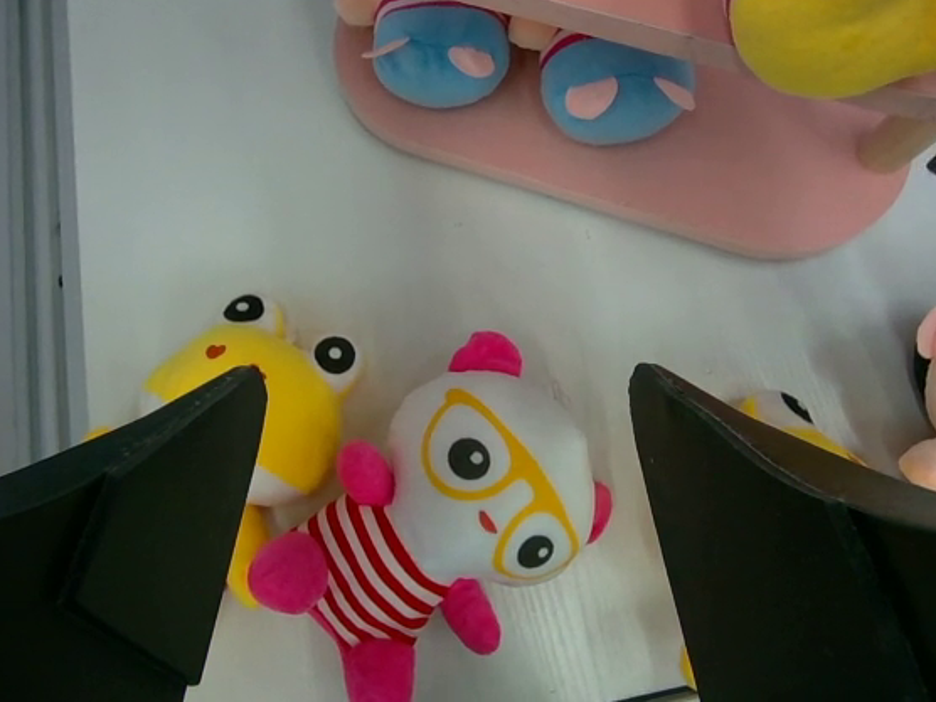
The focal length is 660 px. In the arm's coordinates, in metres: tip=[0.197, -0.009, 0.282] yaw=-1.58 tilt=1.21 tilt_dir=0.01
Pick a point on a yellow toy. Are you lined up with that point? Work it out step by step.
Yellow toy: at (298, 430)
Spot straight below the gripper: (471, 461)
Gap right in the image ≈ -0.092 m
Gap up in the image ≈ 0.018 m
Image right, in the arm's axes = (cos(yaw), sin(yaw)) = (cos(-1.58), sin(-1.58)) = (-0.009, -1.000)
Image up, in the arm's axes = (-sin(yaw), cos(yaw)) = (1.000, -0.009)
Move = gap right × image right + gap up × image up = -0.092 × (-0.009, -1.000) + 0.018 × (1.000, -0.009) = (0.019, 0.092) m
New position = tip + move = (0.197, -0.009) + (0.019, 0.092) = (0.216, 0.083) m
Distance to move = √(0.019² + 0.092²) = 0.094 m
Lined up (within 0.02 m)? 0.094 ≥ 0.02, so no
